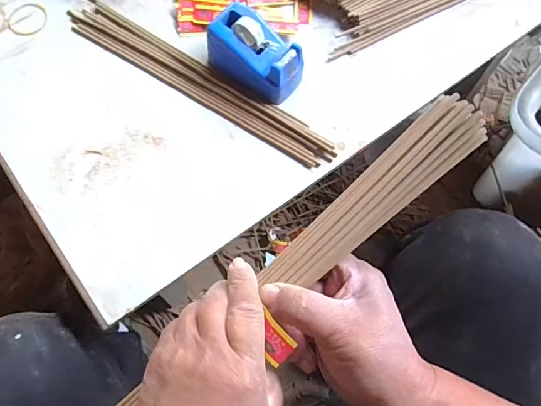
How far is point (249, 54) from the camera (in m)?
0.43
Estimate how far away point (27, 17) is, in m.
0.49
